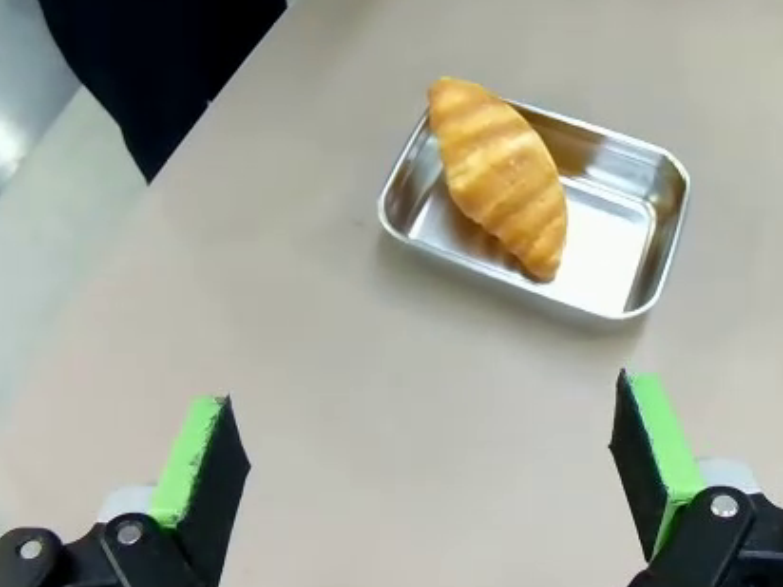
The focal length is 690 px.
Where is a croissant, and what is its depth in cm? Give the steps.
Pixel: (500, 175)
Edges: (430, 102), (565, 237)
Span in pixels = √((565 - 430)² + (237 - 102)²) = 191 px
True span ≈ 12.6 cm
Distance = focal length × true span / span in pixels = 690 × 12.6 / 191 = 45.5 cm
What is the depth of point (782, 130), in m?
0.505
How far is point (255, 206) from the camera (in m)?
0.505
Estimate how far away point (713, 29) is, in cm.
56.3
